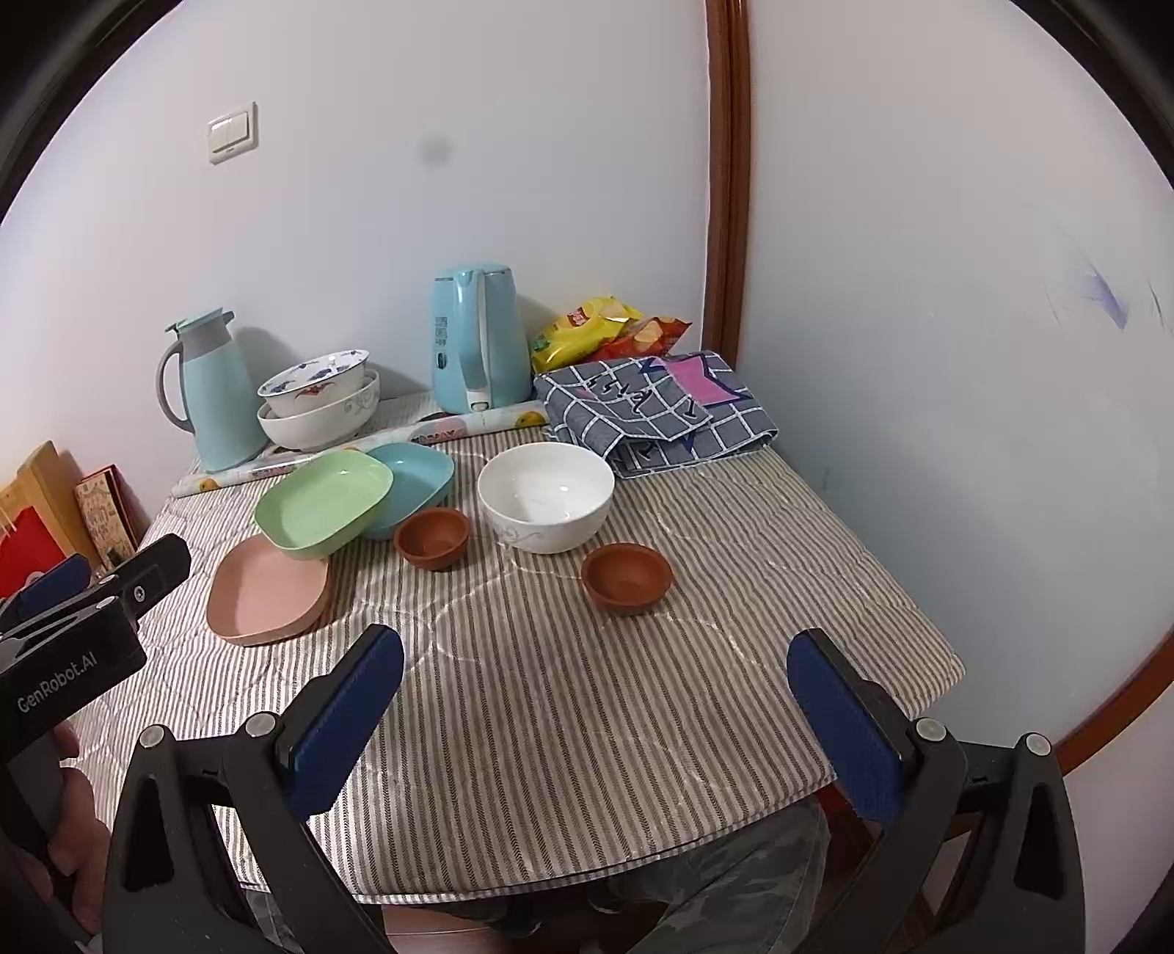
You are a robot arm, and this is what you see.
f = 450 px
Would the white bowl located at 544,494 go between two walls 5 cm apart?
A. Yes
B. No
B.
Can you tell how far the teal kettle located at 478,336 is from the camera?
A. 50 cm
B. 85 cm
A.
